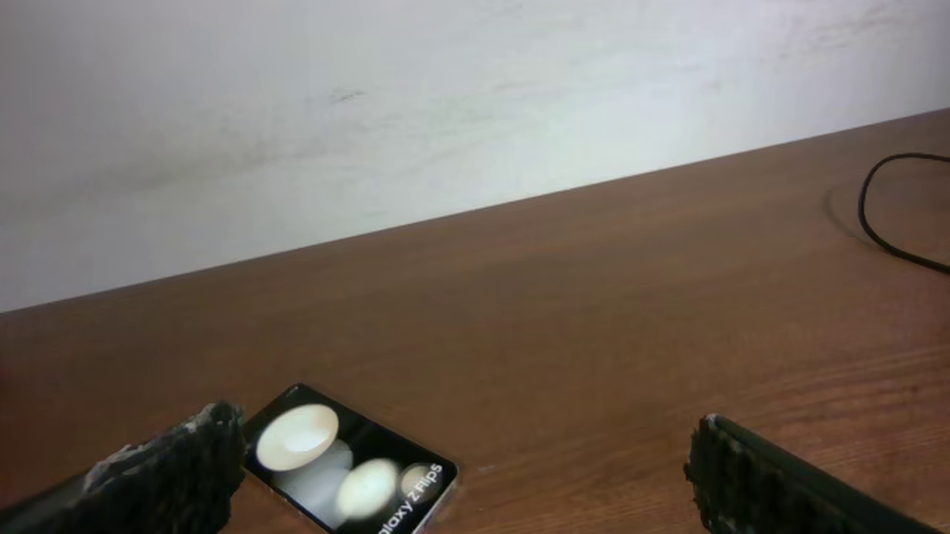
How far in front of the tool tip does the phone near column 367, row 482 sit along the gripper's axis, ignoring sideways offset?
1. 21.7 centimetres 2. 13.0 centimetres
2

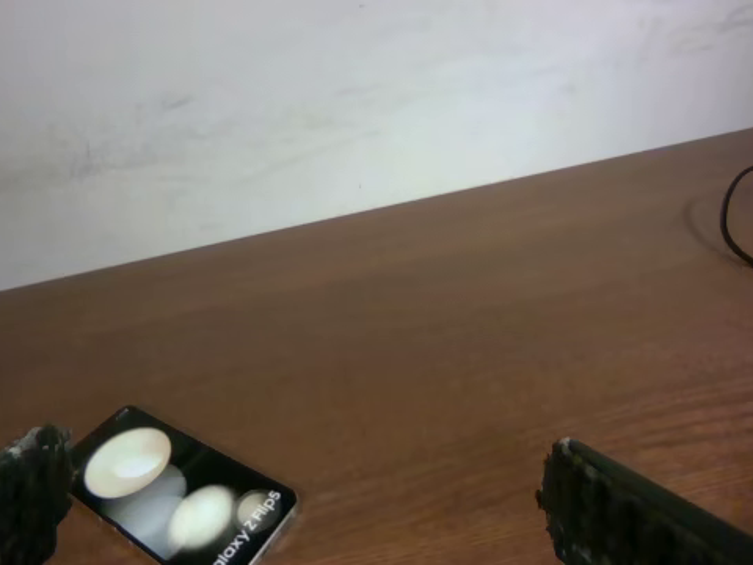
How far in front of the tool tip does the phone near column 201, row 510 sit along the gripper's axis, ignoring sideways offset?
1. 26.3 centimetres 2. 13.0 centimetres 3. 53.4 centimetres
2

